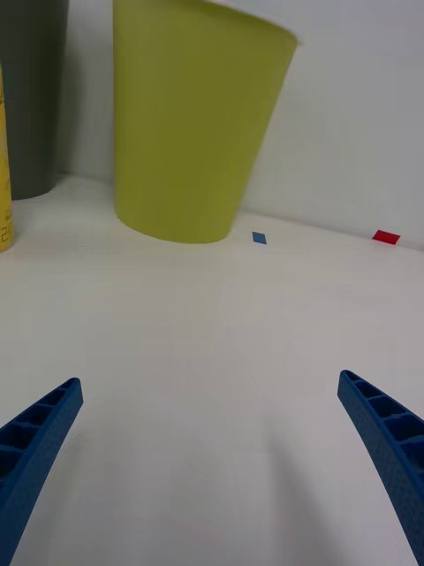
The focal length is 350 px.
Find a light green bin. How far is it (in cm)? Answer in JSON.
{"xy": [195, 114], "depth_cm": 33.6}
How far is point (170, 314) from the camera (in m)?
0.293
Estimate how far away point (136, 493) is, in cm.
16.5
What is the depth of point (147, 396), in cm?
21.5
